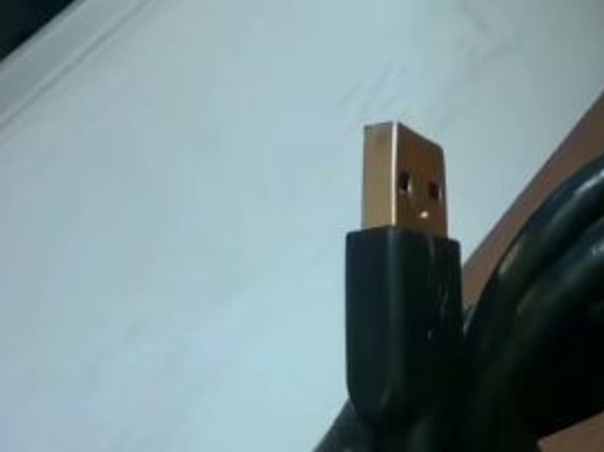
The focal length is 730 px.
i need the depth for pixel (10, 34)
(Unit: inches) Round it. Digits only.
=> 23
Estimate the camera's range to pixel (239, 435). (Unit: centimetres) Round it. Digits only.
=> 63
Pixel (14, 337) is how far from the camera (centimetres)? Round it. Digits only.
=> 55
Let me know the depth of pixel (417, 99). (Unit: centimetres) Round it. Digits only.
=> 65
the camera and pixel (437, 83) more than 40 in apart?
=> No.
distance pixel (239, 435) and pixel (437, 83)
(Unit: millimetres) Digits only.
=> 349
